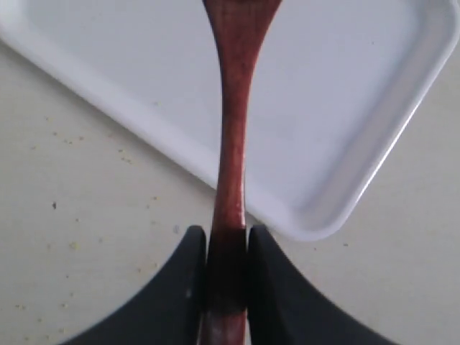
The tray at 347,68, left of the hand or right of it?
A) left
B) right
B
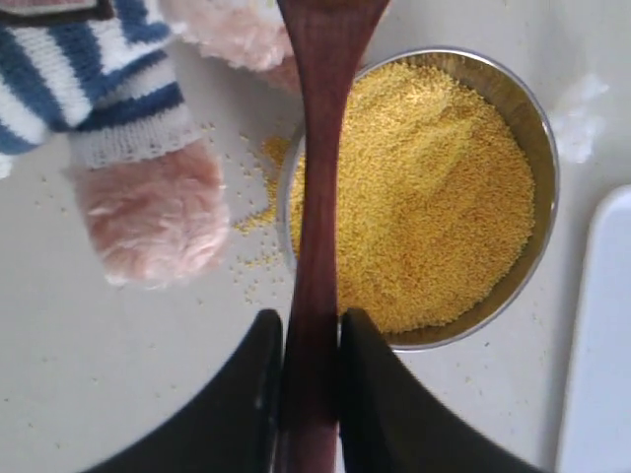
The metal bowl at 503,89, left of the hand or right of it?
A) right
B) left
A
